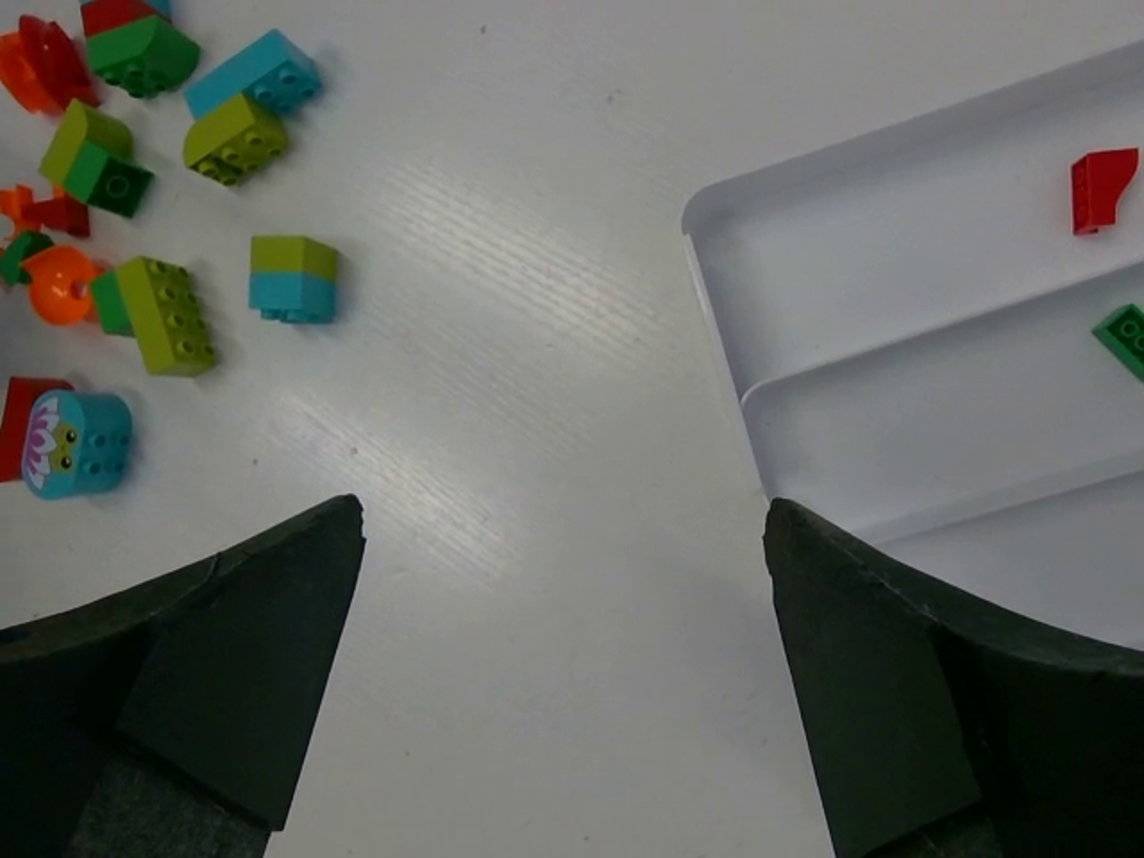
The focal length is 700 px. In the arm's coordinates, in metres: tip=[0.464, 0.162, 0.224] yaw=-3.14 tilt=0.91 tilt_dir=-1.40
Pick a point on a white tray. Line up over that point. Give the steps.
White tray: at (903, 294)
Spot straight below the gripper: (665, 470)
Offset right in the image ≈ 0.111 m
Offset up in the image ≈ 0.084 m
Image right, in the arm's axes = (cos(yaw), sin(yaw)) = (cos(-3.14), sin(-3.14)) = (-1.000, -0.002)
Image up, in the arm's axes = (-sin(yaw), cos(yaw)) = (0.002, -1.000)
Move = offset right * image right + offset up * image up = 0.111 * (-1.000, -0.002) + 0.084 * (0.002, -1.000) = (-0.111, -0.084) m
Goal = tip + move = (0.464, 0.162) + (-0.111, -0.084) = (0.353, 0.078) m
Length of the move = sqrt((-0.111)^2 + (-0.084)^2) = 0.139 m
Lined up already (within 0.02 m)? 0.139 >= 0.02, so no
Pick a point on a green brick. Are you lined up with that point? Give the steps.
Green brick: at (145, 58)
Spot straight below the gripper: (665, 470)
Offset right in the image ≈ -0.283 m
Offset up in the image ≈ 0.224 m
Image right, in the arm's axes = (cos(yaw), sin(yaw)) = (cos(-3.14), sin(-3.14)) = (-1.000, -0.002)
Image up, in the arm's axes = (-sin(yaw), cos(yaw)) = (0.002, -1.000)
Move = offset right * image right + offset up * image up = -0.283 * (-1.000, -0.002) + 0.224 * (0.002, -1.000) = (0.283, -0.223) m
Goal = tip + move = (0.464, 0.162) + (0.283, -0.223) = (0.747, -0.061) m
Length of the move = sqrt(0.283^2 + (-0.223)^2) = 0.360 m
Lined up (within 0.02 m)? 0.360 >= 0.02, so no
